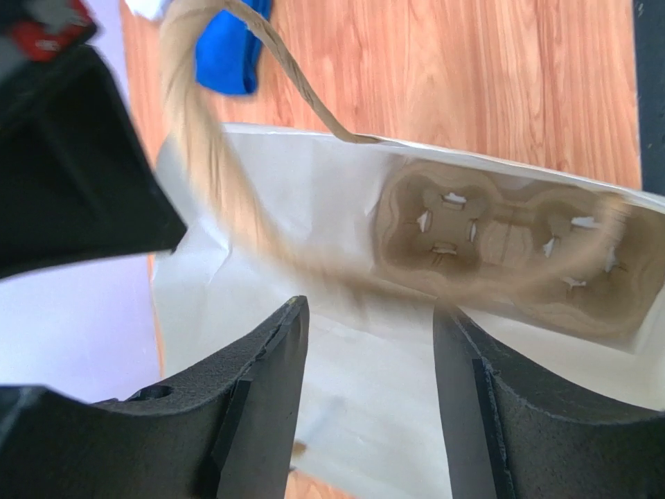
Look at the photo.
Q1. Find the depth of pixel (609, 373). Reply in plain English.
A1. Measured from the camera, pixel (609, 373) is 32.7 centimeters away.

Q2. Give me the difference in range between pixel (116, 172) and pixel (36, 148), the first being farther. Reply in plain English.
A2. The depth offset of pixel (116, 172) relative to pixel (36, 148) is 2.4 centimeters.

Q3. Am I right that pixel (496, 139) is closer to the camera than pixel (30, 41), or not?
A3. no

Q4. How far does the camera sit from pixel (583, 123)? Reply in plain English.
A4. The camera's distance to pixel (583, 123) comes out to 34.9 centimeters.

